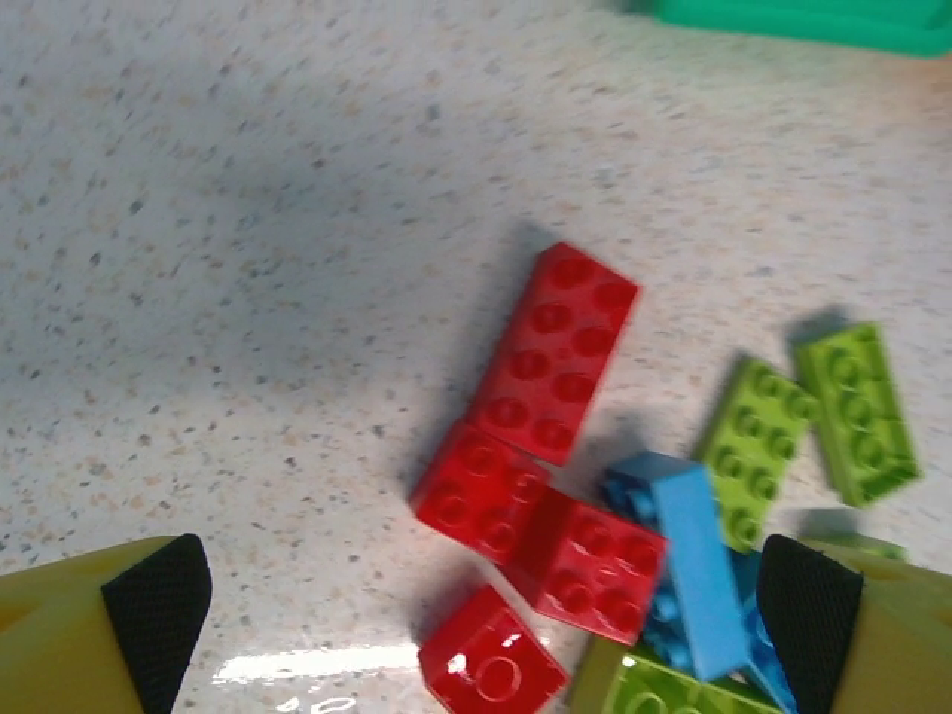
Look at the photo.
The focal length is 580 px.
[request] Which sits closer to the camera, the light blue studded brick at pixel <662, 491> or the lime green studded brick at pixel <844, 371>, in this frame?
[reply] That would be the light blue studded brick.
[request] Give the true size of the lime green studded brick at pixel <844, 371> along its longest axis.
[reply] It comes to about 6.4 cm.
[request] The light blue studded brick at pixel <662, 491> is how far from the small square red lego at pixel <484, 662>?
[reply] Roughly 7.2 cm in a straight line.
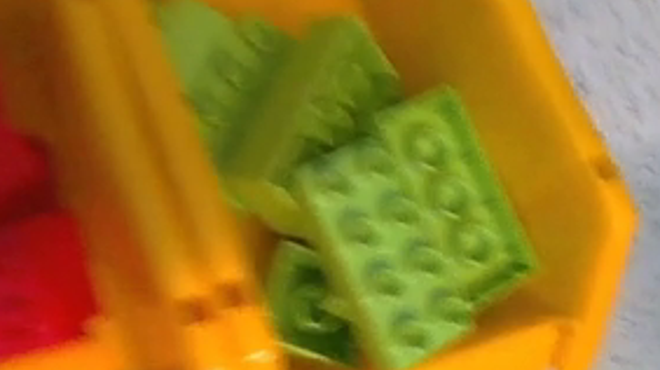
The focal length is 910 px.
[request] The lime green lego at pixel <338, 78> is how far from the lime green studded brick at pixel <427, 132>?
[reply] Roughly 3.2 cm in a straight line.
